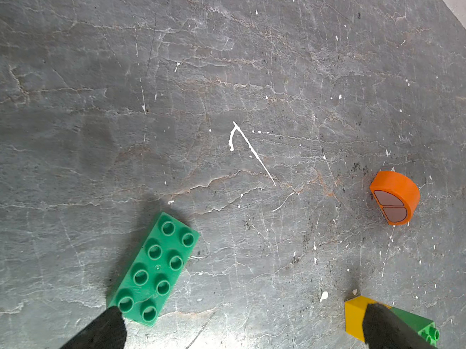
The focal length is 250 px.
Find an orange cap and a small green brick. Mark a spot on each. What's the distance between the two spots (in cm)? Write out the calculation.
Orange cap: at (396, 192), depth ≈ 29.9 cm
Small green brick: at (140, 296), depth ≈ 15.9 cm
Gap across the image ≈ 25.5 cm
Depth gap = 29.9 - 15.9 = 14.0 cm
Distance = sqrt(gap across the image^2 + depth gap^2) = sqrt(25.5^2 + 14.0^2) = 29.1 cm
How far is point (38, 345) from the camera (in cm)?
14.6
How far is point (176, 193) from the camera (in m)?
0.193
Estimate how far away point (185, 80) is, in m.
0.203
